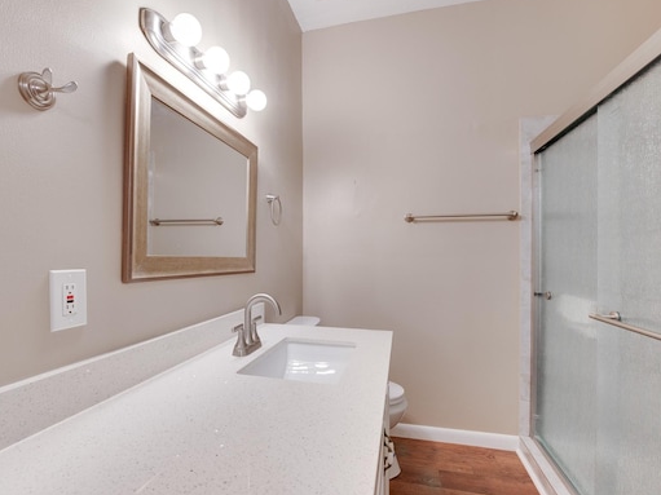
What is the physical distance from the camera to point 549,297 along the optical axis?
5.44 ft

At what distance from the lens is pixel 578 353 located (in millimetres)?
1384

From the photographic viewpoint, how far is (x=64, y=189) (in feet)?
1.92

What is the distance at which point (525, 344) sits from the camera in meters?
1.76

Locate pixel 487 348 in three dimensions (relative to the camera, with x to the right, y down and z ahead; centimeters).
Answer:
(87, 57, 180)

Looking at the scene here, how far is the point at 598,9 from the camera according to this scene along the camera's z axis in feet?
5.88

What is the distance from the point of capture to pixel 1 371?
48 cm

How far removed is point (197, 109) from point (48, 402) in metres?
0.87

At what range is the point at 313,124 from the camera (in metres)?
2.06

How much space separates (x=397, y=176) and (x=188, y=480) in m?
1.79

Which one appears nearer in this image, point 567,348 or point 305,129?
point 567,348

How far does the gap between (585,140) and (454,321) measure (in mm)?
1043

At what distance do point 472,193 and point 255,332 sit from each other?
1.45 metres

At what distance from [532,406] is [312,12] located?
260 cm

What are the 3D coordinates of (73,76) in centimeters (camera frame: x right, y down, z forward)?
(-52, -35, 60)

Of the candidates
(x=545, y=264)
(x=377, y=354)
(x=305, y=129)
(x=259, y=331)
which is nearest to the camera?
(x=377, y=354)

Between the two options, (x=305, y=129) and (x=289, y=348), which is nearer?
(x=289, y=348)

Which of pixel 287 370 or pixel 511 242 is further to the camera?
pixel 511 242

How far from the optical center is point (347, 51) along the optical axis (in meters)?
2.03

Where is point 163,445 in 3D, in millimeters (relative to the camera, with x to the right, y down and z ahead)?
(-283, 335, 496)

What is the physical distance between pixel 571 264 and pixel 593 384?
502 mm

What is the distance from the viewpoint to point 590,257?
4.33 feet

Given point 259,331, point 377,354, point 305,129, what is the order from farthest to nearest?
point 305,129 > point 259,331 > point 377,354
